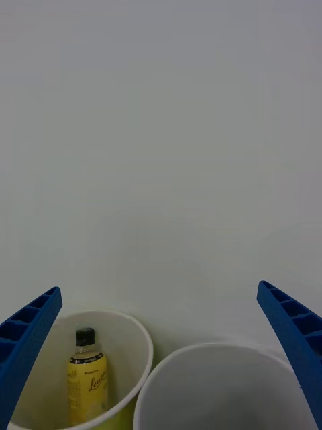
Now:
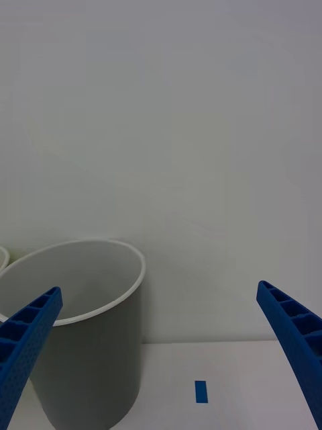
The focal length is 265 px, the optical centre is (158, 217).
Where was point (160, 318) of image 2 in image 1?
out of view
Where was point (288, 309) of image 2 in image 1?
on the gripper
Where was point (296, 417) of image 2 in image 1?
out of view
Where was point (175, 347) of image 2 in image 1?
out of view
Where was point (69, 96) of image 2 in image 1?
[252, 174]
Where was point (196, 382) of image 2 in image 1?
out of view
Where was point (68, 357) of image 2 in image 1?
out of view
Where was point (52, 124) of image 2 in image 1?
[224, 205]
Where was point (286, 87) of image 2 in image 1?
out of view
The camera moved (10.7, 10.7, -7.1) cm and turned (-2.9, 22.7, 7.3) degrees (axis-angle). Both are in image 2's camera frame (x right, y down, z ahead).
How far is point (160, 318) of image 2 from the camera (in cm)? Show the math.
In image 1: out of view, so can't triangulate
Estimated depth ~ 52.8 cm
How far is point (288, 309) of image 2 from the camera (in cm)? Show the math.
In image 1: it moves with the camera, so can't triangulate
Estimated depth ~ 11.7 cm
